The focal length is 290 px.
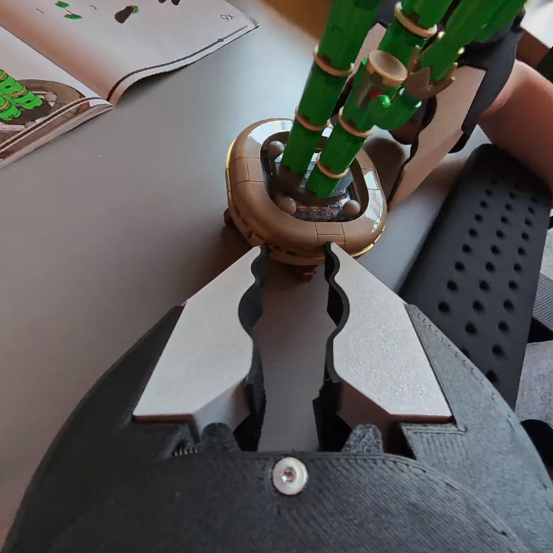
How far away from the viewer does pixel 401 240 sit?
23.6 centimetres

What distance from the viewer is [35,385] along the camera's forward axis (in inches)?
5.69

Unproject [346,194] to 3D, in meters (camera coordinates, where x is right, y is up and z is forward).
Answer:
(0.041, 0.047, 0.166)

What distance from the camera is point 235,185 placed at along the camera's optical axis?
0.15 meters

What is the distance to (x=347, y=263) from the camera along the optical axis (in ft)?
0.38

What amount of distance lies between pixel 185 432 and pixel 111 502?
1.7 cm

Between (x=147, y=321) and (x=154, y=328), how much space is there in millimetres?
85

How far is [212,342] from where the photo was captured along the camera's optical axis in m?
0.08

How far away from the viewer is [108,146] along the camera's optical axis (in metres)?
0.20

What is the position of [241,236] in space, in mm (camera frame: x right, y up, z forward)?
(-23, 28, 202)

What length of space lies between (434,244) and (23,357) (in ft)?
0.87

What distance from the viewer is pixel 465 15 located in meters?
0.08

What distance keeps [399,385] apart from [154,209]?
0.590 feet

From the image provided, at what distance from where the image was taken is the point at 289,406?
16.6 cm

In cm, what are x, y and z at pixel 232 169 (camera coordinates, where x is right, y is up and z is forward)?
(-2.3, 5.7, 15.6)

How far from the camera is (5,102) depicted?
0.19 metres

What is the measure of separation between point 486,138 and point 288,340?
35.6cm
